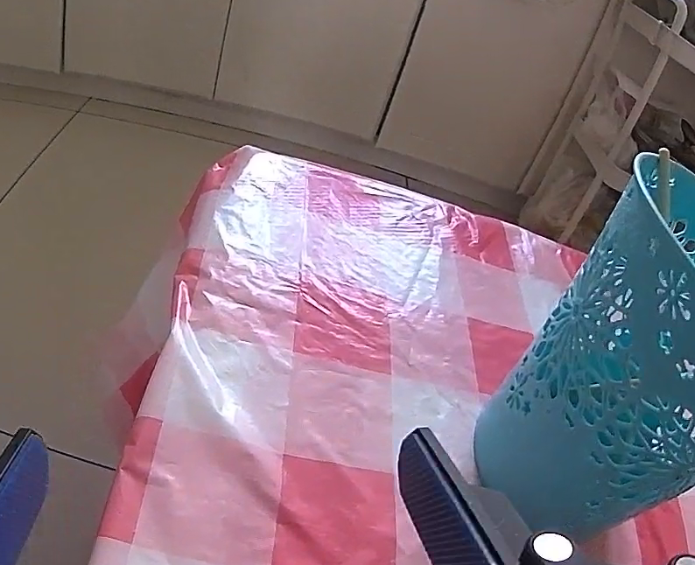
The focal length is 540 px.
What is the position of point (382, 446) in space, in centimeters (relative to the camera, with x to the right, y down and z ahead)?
(1.9, 7.7, 24.8)

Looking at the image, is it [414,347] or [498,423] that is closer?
[498,423]

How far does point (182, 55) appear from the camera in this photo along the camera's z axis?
1.038 metres

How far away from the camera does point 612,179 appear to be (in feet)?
3.034

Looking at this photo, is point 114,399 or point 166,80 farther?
point 166,80

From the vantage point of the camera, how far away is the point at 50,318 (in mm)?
699

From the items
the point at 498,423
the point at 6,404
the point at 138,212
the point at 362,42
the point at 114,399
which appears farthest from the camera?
the point at 362,42

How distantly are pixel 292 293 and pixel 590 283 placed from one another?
15.8cm

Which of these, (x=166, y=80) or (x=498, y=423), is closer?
(x=498, y=423)

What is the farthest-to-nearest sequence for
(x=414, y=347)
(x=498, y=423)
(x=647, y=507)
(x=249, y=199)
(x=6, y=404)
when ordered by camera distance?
(x=6, y=404), (x=249, y=199), (x=414, y=347), (x=498, y=423), (x=647, y=507)

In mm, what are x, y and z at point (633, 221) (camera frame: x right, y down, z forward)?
(105, -22, 175)

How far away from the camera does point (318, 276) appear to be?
30.9cm

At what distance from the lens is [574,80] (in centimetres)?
103.4

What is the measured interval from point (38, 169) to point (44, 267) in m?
0.273

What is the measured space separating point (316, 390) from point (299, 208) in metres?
0.135

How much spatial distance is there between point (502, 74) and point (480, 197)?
319mm

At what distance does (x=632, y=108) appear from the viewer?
2.800ft

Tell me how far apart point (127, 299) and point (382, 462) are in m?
0.641

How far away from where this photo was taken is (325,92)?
3.608 feet

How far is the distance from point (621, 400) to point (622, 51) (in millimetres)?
997

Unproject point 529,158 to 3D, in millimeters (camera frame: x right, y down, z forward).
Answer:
(429, -279, 1178)

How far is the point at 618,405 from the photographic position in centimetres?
17.8

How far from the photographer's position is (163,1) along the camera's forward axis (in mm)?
947
